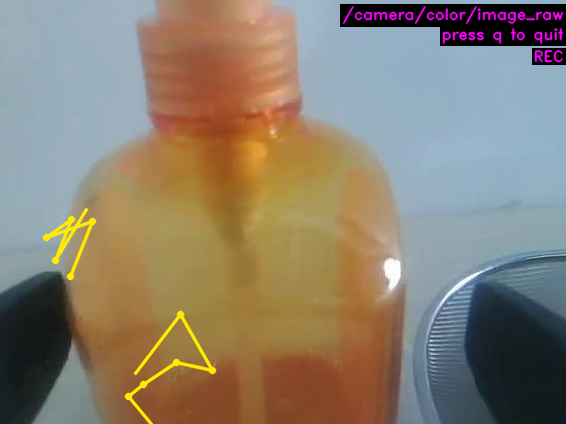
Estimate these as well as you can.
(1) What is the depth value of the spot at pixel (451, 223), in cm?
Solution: 49.1
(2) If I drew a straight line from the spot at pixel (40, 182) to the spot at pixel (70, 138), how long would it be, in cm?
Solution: 5.4
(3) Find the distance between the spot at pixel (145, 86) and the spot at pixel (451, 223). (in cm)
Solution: 31.5
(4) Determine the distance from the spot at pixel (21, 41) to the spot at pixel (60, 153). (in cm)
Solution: 9.6
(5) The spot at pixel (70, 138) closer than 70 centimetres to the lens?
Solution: yes
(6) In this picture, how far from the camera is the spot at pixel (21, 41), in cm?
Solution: 37.9
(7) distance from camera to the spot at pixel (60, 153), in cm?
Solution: 43.3
